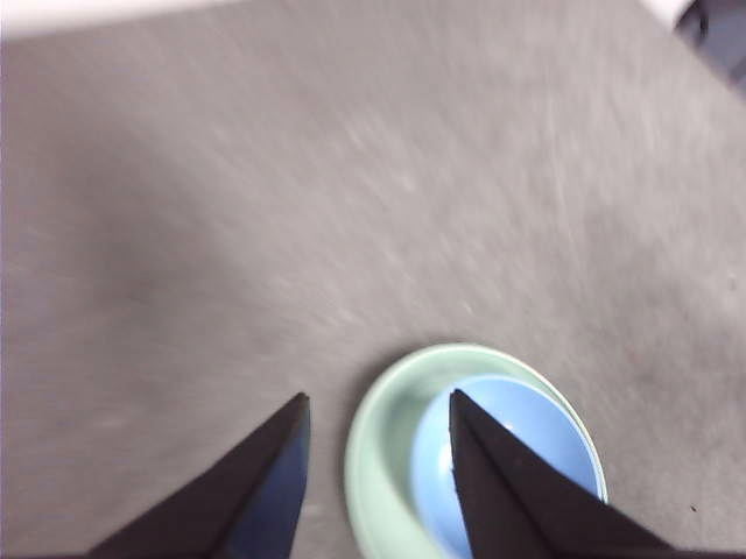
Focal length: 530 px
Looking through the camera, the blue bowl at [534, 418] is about 41 cm away.
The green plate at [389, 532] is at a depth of 38 cm.
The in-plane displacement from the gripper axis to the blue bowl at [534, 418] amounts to 12 cm to the right and 17 cm down.
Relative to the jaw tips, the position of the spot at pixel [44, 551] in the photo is lower.
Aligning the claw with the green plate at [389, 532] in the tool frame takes 0 cm to the right and 23 cm down.
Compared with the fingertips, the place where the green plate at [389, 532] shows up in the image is lower.
